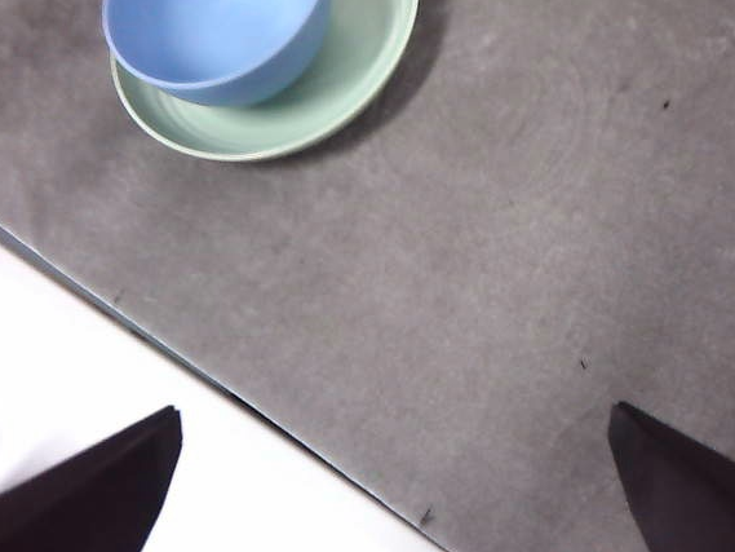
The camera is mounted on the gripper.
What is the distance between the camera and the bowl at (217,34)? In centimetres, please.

39.0 centimetres.

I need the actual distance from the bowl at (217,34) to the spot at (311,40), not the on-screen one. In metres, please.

roughly 0.096 metres

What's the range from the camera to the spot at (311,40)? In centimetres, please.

Somewhere near 32.7 centimetres.

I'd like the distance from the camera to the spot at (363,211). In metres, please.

I'd estimate 0.336 metres.

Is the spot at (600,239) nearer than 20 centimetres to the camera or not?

no

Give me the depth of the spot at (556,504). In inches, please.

10.6 inches, roughly.

